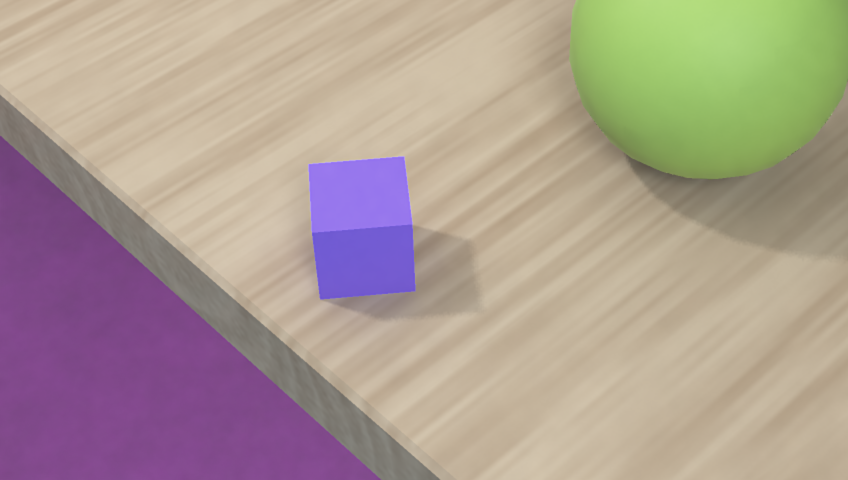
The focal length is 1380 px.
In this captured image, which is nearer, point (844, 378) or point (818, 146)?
point (844, 378)

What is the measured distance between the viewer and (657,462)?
0.343 m

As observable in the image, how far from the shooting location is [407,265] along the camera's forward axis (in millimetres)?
376

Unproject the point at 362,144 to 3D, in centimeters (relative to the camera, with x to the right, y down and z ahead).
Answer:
(-1.9, -3.0, 42.7)

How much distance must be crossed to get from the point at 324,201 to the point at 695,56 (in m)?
0.106

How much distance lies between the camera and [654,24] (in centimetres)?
36.5

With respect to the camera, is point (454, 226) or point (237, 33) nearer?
point (454, 226)

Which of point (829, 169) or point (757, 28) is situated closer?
point (757, 28)

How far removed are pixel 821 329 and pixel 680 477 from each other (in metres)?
0.064

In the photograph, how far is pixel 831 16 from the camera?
368 mm

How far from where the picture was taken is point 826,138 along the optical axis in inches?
16.67

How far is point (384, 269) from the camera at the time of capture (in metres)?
0.377

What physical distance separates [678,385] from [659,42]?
9.0 cm

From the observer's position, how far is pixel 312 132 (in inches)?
16.98

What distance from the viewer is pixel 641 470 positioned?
34.1 cm

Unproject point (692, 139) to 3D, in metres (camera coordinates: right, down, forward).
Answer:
(0.073, -0.027, 0.373)

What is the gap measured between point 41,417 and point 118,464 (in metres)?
0.106

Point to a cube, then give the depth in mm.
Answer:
(362, 227), 365 mm
